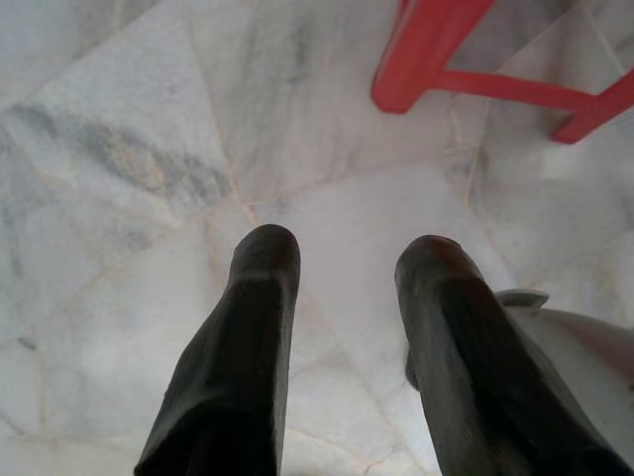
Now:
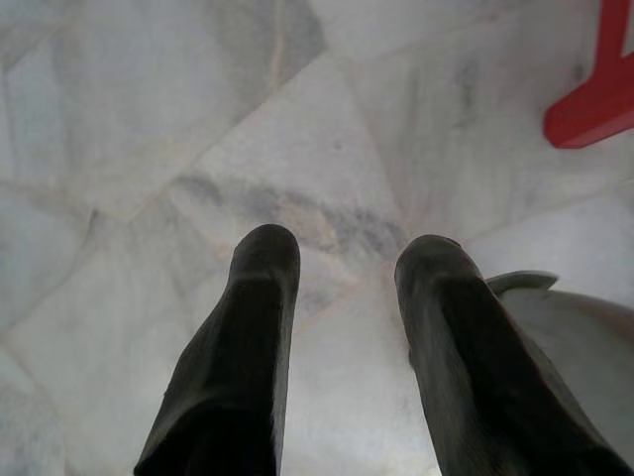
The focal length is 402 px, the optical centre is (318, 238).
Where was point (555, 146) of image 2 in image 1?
[380, 108]
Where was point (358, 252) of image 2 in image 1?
[183, 196]
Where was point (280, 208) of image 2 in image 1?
[113, 147]
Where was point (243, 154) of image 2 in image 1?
[81, 90]
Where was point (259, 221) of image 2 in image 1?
[91, 158]
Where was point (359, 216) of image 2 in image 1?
[186, 161]
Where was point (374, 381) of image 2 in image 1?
[188, 324]
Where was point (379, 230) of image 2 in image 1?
[205, 176]
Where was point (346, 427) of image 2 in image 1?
[157, 368]
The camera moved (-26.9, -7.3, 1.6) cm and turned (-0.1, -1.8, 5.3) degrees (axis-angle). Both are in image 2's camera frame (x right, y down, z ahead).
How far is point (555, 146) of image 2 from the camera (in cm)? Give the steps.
Same point in image 1: (380, 108)
Lens distortion: small
Without the rotation = (380, 108) rotated by (0.1, 1.8, -5.3) degrees = (381, 101)
Disparity in x = 381 - 555 = -174 px
Pixels from centre = 381 - 318 = 63 px
Depth = (focal length * move right - pixels from centre * move ahead) / disparity = (402 * (-26.9) - 63 * 1.6) / (-174) = (-10813.8 - 100.8) / (-174) = -10914.6 / (-174) = 62.7 cm
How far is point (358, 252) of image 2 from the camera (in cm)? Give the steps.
Same point in image 1: (183, 196)
Lens distortion: small
Without the rotation = (183, 196) rotated by (0.1, 1.8, -5.3) degrees = (194, 208)
Disparity in x = 194 - 358 = -164 px
Pixels from centre = 194 - 318 = -124 px
Depth = (focal length * move right - pixels from centre * move ahead) / disparity = (402 * (-26.9) - (-124) * 1.6) / (-164) = (-10813.8 - (-198.4)) / (-164) = -10615.4 / (-164) = 64.7 cm
